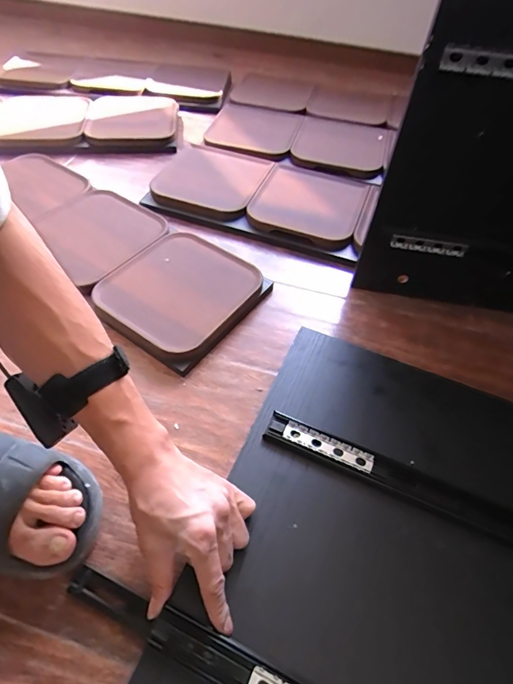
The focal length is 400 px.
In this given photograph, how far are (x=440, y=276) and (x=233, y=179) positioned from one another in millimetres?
423

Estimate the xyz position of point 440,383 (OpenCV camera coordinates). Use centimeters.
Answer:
(22.7, 5.1, 48.8)

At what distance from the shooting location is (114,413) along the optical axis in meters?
0.34

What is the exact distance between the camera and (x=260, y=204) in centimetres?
69.4

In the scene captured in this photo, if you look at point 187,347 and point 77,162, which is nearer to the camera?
point 187,347

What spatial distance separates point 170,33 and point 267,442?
135.7cm

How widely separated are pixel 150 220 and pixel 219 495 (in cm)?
49.0

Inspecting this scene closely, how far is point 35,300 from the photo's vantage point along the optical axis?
1.014ft

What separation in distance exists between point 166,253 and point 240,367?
0.24 m

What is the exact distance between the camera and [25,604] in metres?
0.37

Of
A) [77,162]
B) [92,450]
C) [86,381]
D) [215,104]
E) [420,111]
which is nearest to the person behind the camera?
[86,381]

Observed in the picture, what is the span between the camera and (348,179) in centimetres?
77.8

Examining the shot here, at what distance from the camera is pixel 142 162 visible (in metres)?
0.83

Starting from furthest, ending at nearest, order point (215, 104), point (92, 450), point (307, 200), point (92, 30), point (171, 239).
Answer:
point (92, 30)
point (215, 104)
point (307, 200)
point (171, 239)
point (92, 450)

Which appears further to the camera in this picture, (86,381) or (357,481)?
(357,481)

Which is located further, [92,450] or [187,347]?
[187,347]

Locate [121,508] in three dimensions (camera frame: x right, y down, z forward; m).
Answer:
(-0.145, 0.179, 0.424)

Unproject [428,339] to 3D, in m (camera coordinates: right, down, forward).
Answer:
(0.252, -0.003, 0.579)

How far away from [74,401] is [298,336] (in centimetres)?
30.1

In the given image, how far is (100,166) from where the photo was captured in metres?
0.82

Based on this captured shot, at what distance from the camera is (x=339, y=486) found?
41.9 cm

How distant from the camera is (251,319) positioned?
1.917ft

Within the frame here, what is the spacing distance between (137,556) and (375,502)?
0.25 meters
